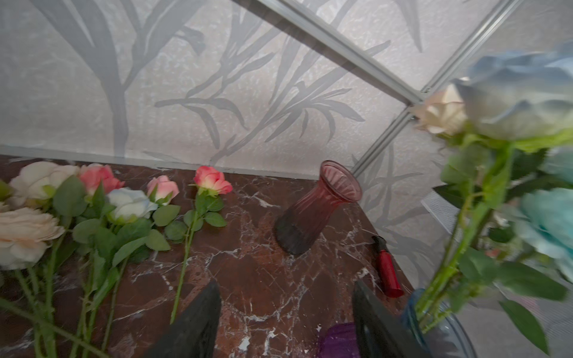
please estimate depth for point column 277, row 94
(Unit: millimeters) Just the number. 504
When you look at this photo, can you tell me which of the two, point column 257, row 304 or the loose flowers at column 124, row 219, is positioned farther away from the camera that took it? point column 257, row 304
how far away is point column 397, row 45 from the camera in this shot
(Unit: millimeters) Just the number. 529
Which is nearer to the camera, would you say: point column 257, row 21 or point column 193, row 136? point column 257, row 21
